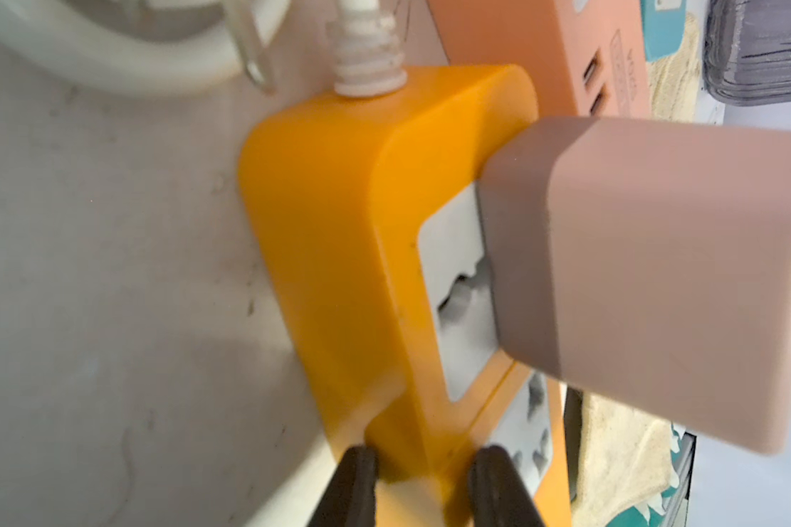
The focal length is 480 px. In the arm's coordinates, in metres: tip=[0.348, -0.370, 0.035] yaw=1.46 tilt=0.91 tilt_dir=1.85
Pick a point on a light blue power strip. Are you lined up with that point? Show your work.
Light blue power strip: at (662, 2)
Where the gripper would land if lowered straight down: (431, 472)
Gap right in the picture ≈ 0.103 m
Gap up in the picture ≈ 0.099 m
Picture right, in the arm's axes = (cos(yaw), sin(yaw)) = (cos(1.46), sin(1.46)) = (0.111, 0.994)
Picture up, in the arm's axes = (-sin(yaw), cos(yaw)) = (-0.994, 0.111)
Move = gap right · picture right + gap up · picture up = 0.103 · (0.111, 0.994) + 0.099 · (-0.994, 0.111) = (-0.087, 0.113) m
New position = tip + move = (0.348, -0.370) + (-0.087, 0.113) = (0.261, -0.257) m
Length of the move = √((-0.087)² + 0.113²) = 0.143 m
Lined up (within 0.02 m)? 0.143 ≥ 0.02, so no
